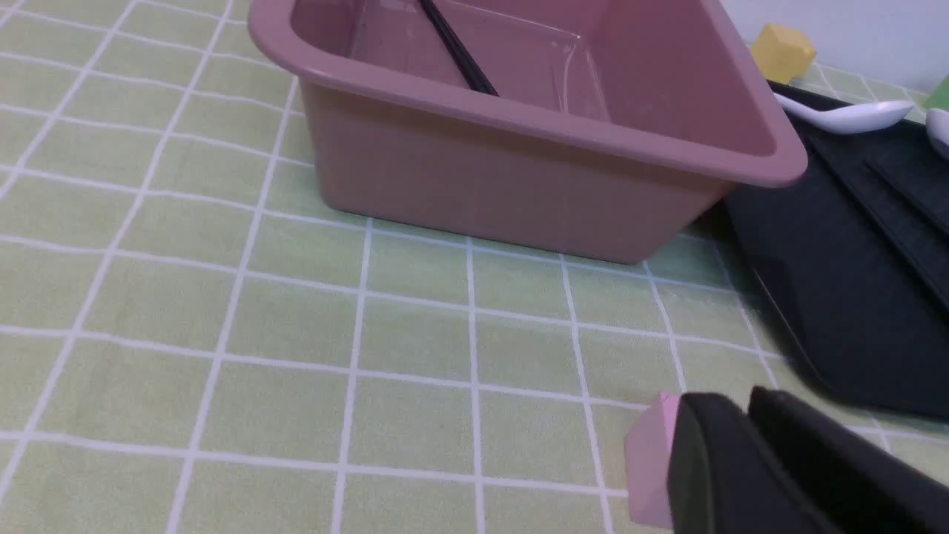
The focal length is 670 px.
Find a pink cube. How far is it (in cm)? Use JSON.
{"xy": [649, 460], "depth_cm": 24.7}
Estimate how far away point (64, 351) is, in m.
0.233
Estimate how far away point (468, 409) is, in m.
0.260
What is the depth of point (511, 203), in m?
0.300
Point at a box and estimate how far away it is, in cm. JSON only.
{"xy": [503, 163], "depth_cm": 27.5}
